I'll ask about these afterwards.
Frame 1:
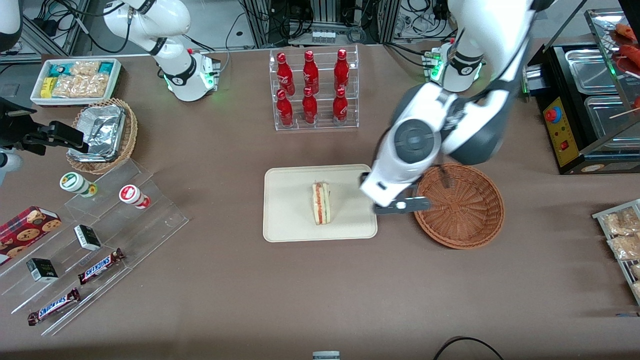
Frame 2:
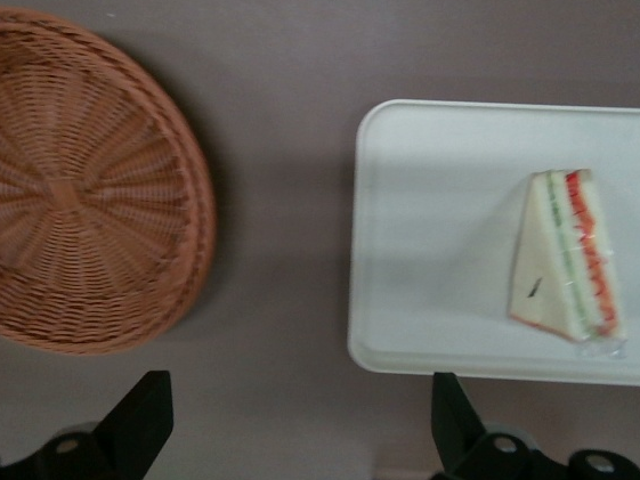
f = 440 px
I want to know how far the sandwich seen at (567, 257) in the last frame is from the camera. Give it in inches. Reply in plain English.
The picture puts the sandwich seen at (567, 257) in the last frame at a depth of 13.2 in.

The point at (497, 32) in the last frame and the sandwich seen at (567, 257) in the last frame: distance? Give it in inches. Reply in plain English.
From the point at (497, 32) in the last frame to the sandwich seen at (567, 257) in the last frame it is 7.3 in.

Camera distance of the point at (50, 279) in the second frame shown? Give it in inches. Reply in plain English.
The estimated depth of the point at (50, 279) in the second frame shown from the camera is 17.5 in.

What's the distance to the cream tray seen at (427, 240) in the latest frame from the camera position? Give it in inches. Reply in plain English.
The camera sees the cream tray seen at (427, 240) in the latest frame at a depth of 16.0 in.

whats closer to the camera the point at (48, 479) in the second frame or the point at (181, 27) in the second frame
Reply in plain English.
Looking at the point at (48, 479) in the second frame and the point at (181, 27) in the second frame, the camera sits closer to the point at (48, 479) in the second frame.

